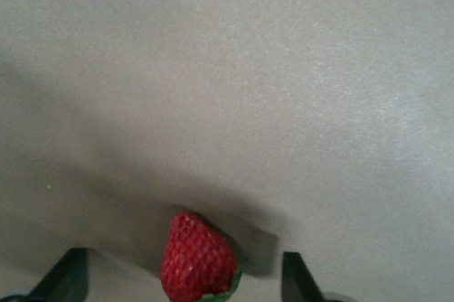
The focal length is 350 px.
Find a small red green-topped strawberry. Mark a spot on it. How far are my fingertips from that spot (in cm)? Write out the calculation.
Where the fingertips would meet: at (185, 272), depth ≈ 16.4 cm
Small red green-topped strawberry: at (201, 272), depth ≈ 12.3 cm
Forward = object depth - fingertip depth = 12.3 - 16.4 = -4.1 cm
Right of the fingertips ≈ 0.8 cm
Down from the fingertips ≈ -1.6 cm
Straight-line distance = √(forward² + right² + down²) = √((-4.1)² + 0.8² + (-1.6)²) = 4.5 cm
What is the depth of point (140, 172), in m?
0.138
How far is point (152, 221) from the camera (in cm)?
14.4
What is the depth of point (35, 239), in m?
0.142
